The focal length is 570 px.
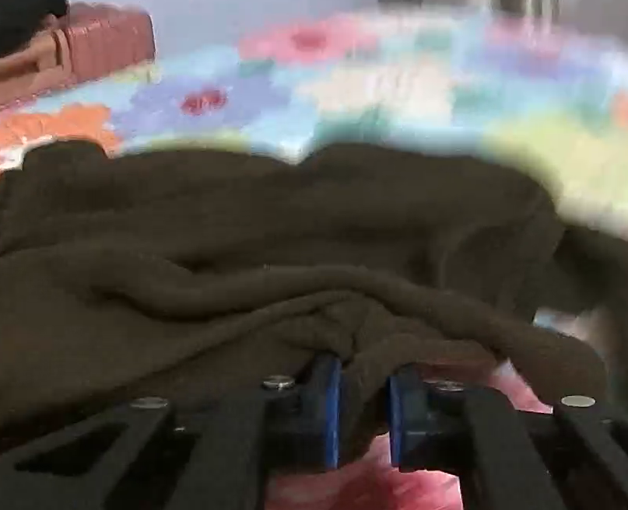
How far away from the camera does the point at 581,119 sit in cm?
43.1

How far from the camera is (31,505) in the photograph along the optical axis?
0.187 feet

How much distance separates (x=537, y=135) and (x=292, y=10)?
873 millimetres

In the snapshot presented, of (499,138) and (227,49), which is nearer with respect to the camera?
(499,138)

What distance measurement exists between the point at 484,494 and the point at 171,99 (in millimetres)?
501

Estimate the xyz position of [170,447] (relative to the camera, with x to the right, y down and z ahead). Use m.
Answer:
(-0.022, 0.029, 0.081)

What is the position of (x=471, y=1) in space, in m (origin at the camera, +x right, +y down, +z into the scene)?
(0.299, -0.489, 1.012)

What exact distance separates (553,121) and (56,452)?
1.461 ft

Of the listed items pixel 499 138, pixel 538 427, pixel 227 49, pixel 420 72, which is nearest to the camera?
pixel 538 427

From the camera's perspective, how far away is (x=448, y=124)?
0.426m

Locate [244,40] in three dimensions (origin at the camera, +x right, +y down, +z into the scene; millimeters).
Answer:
(-86, -255, 657)

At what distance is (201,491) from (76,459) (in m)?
0.021

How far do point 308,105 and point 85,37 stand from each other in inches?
13.04

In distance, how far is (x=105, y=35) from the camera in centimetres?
63.3

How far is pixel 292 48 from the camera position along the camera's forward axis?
24.60 inches

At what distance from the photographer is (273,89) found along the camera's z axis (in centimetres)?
51.6

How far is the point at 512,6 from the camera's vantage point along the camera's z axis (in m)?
1.060

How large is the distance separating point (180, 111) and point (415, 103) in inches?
7.99

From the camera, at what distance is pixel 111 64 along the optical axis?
0.651 meters

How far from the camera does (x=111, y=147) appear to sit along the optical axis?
428mm

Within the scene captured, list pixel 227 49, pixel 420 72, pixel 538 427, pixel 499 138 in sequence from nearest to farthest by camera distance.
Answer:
1. pixel 538 427
2. pixel 499 138
3. pixel 420 72
4. pixel 227 49

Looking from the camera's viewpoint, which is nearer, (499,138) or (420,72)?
(499,138)

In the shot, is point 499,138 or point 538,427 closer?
point 538,427
